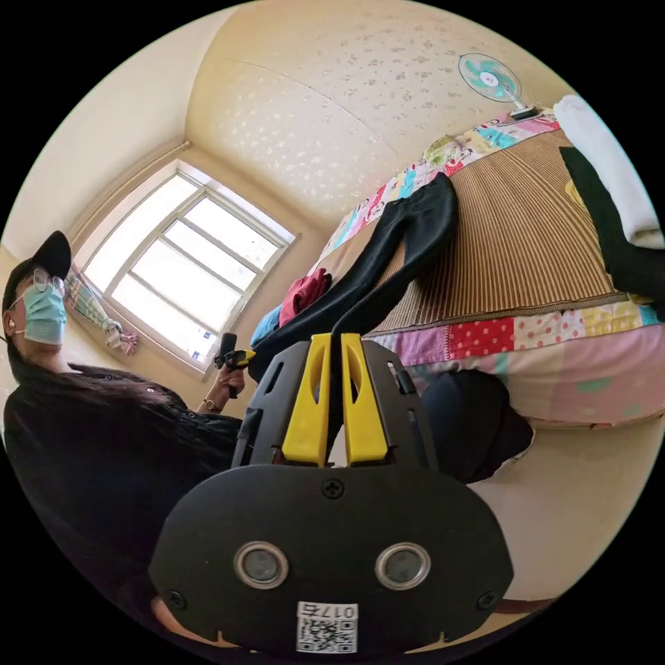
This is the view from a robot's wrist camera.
[request] Estimate, in the real 3D scene, the distance from the spot at pixel (456, 323) to the spot at pixel (197, 242). Measure in metres.
[reply] 2.32
[request] What's the camera depth reading for the spot at pixel (326, 182), in metres?
[reply] 1.49
[request] So how far away from us is the spot at pixel (231, 218) in this picture, in metres?
[reply] 1.80
[request] Estimate how far from the lens the spot at pixel (262, 237) is. Measure in metres.
[reply] 2.00
[request] The spot at pixel (197, 242) is how far from the camera, in metres?
[reply] 1.60
